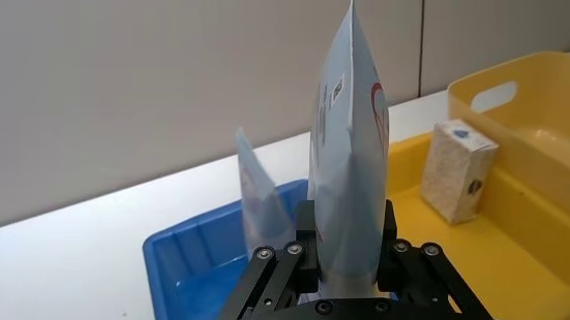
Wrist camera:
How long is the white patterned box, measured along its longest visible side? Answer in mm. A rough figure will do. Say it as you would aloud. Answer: One hundred five millimetres
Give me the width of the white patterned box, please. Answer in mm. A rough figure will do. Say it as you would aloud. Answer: Sixty-eight millimetres
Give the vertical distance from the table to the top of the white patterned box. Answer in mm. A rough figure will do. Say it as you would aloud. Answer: One hundred thirteen millimetres
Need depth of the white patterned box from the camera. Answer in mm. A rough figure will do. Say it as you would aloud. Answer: Four hundred twenty-three millimetres
